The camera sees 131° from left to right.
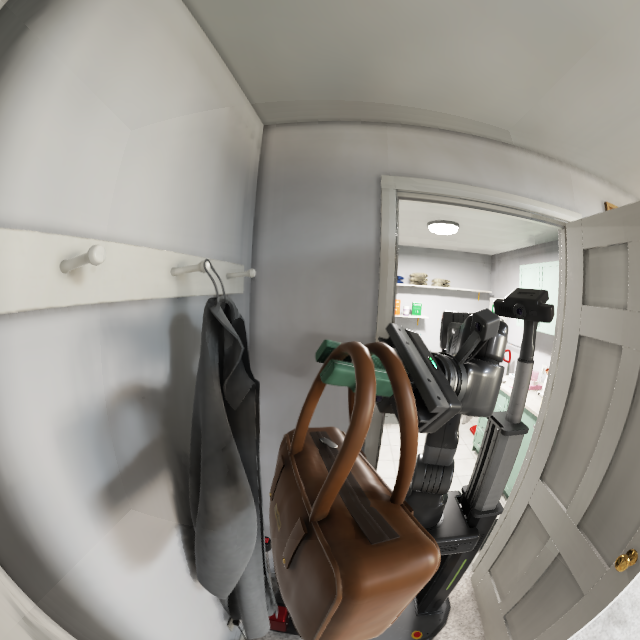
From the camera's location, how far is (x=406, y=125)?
0.830 metres

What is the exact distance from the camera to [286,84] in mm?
642

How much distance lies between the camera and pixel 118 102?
26.1 cm

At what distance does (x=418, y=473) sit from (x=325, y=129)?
1.178m

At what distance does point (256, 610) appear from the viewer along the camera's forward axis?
52.7 centimetres

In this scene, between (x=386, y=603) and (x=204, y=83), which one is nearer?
(x=386, y=603)

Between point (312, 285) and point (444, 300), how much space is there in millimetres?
3187

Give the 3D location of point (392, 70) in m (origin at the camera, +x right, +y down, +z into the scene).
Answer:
(0.203, -0.698, 0.545)

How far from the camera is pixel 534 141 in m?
0.697

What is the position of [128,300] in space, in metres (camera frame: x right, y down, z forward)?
(-0.302, -0.031, 0.370)

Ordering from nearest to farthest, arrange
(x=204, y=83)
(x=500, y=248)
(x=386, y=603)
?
(x=386, y=603)
(x=204, y=83)
(x=500, y=248)

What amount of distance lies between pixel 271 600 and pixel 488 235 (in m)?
3.126

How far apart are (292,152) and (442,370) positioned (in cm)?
93.9

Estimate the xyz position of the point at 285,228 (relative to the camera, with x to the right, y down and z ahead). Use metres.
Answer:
(-0.119, -0.316, 0.928)

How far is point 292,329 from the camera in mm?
963

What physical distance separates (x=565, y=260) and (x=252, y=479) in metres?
1.350

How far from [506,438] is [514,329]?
2860 mm

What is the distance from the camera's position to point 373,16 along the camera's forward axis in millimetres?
351

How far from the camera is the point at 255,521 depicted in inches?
19.33

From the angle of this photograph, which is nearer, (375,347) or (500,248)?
(375,347)

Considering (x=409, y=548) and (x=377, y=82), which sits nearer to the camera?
(x=409, y=548)

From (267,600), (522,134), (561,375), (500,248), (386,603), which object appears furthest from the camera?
(500,248)

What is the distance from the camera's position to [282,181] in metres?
0.910
